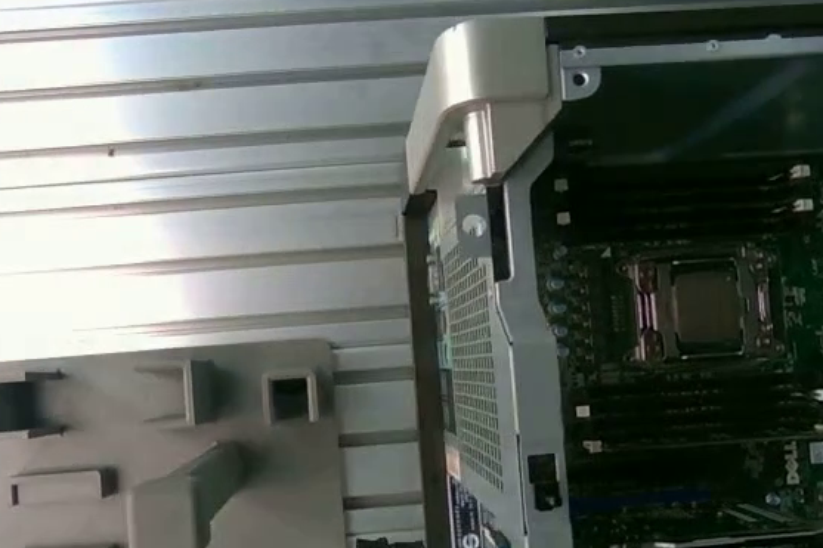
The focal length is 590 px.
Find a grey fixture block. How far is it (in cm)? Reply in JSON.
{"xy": [170, 508], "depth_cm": 22.5}
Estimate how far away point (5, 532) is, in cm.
35.6
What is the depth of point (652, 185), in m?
0.36
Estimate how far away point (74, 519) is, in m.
0.36
